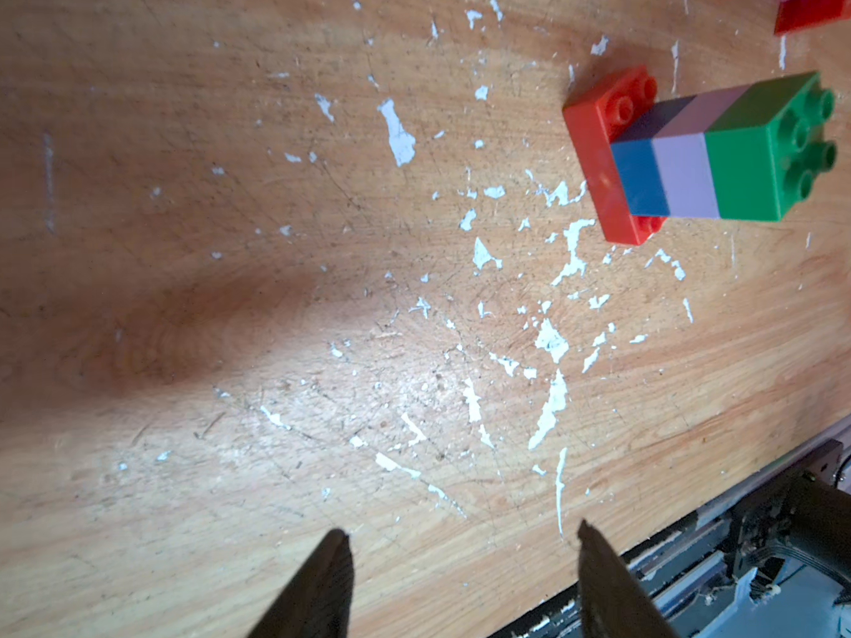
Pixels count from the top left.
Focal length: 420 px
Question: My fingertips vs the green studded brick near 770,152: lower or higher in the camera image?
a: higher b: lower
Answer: b

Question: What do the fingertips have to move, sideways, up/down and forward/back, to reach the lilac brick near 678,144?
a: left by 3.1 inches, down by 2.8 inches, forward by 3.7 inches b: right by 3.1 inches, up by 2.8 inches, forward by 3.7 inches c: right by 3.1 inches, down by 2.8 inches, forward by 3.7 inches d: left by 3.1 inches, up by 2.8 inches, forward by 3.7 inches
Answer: b

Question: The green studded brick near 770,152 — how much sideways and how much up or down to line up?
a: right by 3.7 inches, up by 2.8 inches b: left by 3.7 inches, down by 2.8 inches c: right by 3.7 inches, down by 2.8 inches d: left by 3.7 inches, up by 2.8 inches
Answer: a

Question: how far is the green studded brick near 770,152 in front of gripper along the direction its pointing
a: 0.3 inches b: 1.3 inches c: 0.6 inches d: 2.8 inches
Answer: d

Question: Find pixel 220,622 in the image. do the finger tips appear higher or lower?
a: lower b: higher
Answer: b

